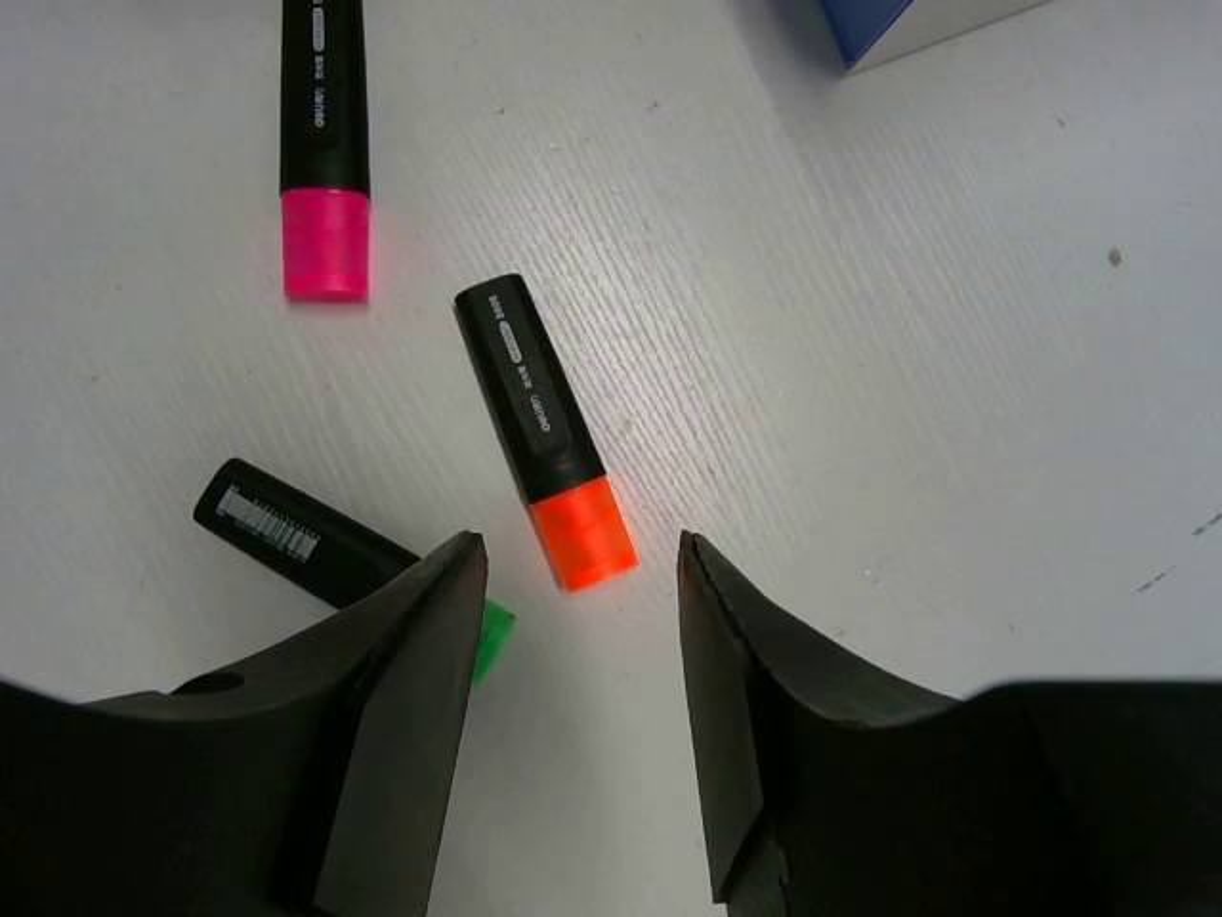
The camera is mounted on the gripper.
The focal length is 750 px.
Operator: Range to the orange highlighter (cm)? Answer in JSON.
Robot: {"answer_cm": 24.2}
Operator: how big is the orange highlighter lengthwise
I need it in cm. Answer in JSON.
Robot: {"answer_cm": 10.4}
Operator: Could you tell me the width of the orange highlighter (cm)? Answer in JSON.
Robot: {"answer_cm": 2.8}
